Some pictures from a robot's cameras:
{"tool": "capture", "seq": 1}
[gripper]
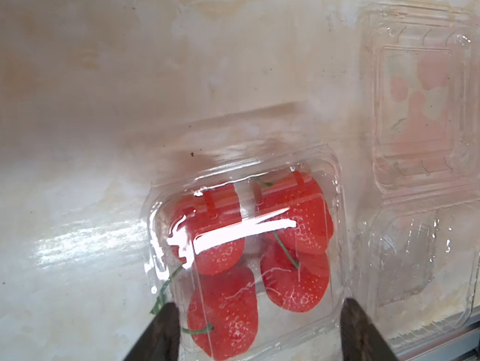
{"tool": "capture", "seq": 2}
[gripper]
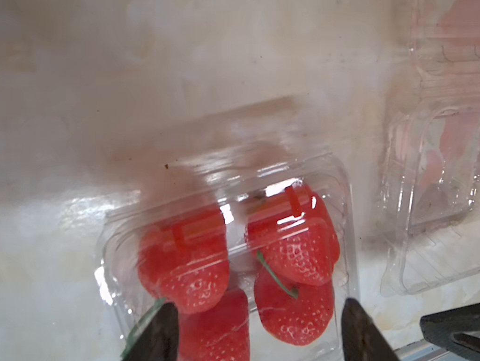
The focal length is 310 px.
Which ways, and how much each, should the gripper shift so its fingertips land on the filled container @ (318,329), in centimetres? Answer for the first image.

4.4 to the right; 12.8 down; 8.1 forward

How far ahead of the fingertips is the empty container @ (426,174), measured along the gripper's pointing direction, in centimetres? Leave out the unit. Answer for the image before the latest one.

13.7

